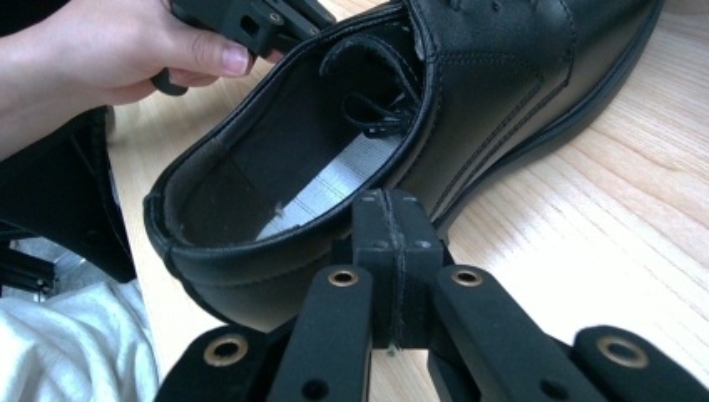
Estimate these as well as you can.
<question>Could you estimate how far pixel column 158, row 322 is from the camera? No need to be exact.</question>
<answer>0.21 m</answer>
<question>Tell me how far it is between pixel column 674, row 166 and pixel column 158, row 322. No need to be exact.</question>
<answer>0.28 m</answer>
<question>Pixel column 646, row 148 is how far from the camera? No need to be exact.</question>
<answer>0.17 m</answer>
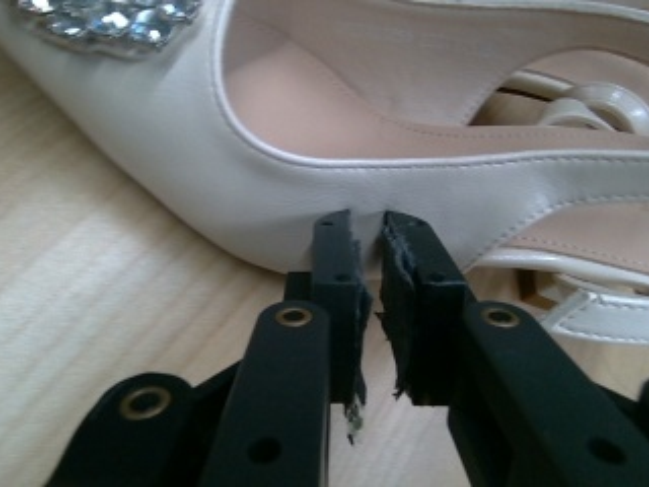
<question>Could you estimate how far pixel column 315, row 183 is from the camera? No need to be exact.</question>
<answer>0.09 m</answer>
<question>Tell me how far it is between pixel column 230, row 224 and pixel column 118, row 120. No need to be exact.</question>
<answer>0.03 m</answer>
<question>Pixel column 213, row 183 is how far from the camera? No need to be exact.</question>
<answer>0.09 m</answer>
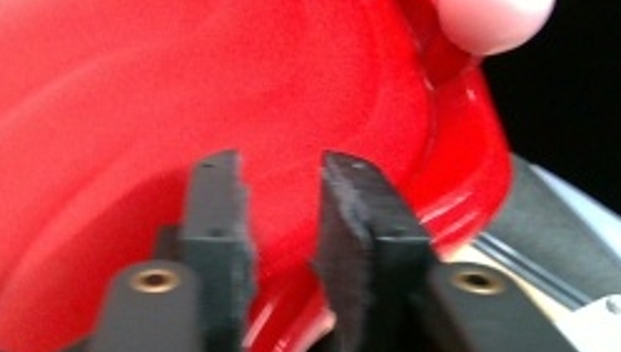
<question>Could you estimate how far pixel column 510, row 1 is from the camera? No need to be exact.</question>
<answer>0.18 m</answer>
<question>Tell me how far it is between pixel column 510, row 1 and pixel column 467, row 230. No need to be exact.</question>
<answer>0.07 m</answer>
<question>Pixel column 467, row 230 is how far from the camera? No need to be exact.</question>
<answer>0.16 m</answer>
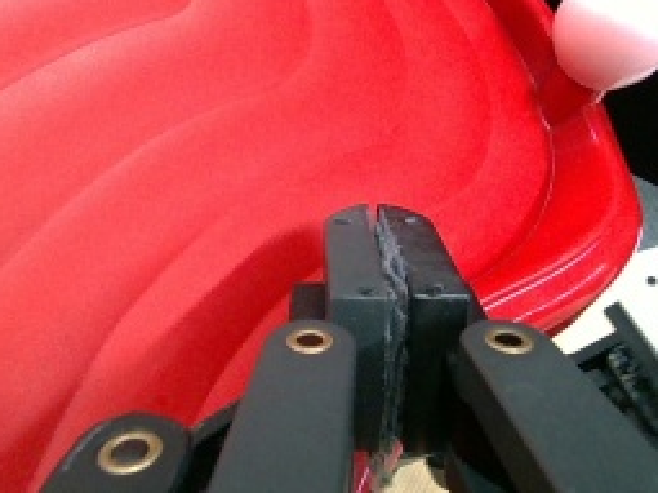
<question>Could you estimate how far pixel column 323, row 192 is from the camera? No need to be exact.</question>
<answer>0.15 m</answer>
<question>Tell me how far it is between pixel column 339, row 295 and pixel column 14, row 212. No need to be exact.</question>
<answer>0.08 m</answer>
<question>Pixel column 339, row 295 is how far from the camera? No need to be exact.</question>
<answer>0.08 m</answer>
